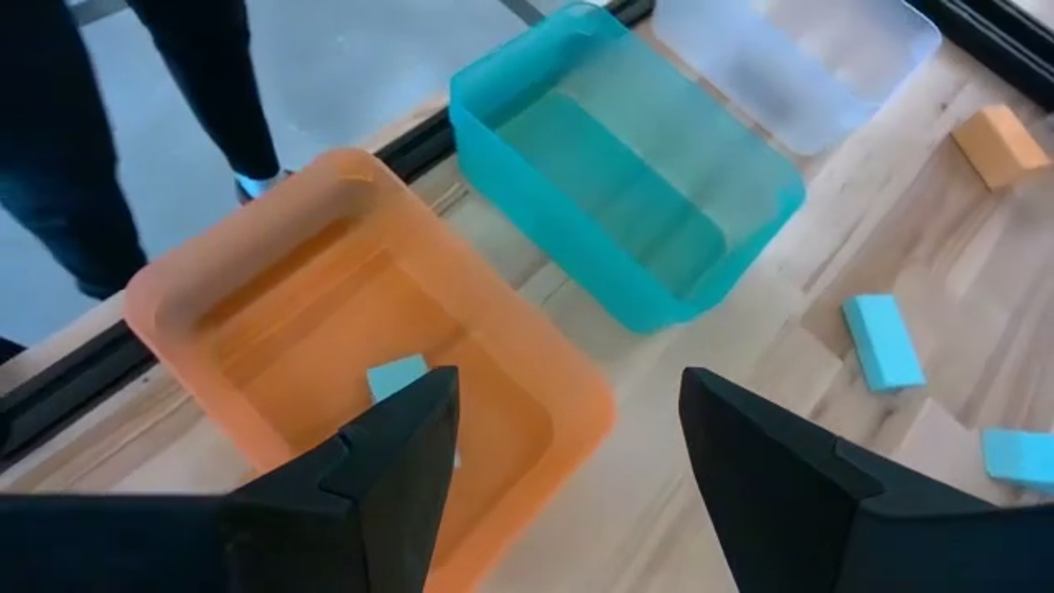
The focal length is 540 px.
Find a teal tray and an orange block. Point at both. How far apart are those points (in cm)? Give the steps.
Teal tray: at (616, 163), depth: about 37.0 cm
Orange block: at (1000, 147), depth: about 42.0 cm
Gap across the image: about 31.5 cm
Depth gap = 42.0 - 37.0 = 5.0 cm
Distance = sqrt(gap across the image^2 + depth gap^2) = sqrt(31.5^2 + 5.0^2) = 31.9 cm
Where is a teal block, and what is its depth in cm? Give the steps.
Location: (891, 364)
Edge pixels: (867, 296), (898, 388)
Apparent size = sqrt((898 - 867)^2 + (388 - 296)^2) = 97 px
Real size: about 6.1 cm
Distance = focal length * real size / apparent size = 540 * 6.1 / 97 = 34.0 cm
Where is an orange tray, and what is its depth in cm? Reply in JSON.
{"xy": [331, 282], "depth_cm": 29.9}
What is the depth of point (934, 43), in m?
0.382
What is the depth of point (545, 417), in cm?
29.3
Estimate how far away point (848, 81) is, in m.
0.447
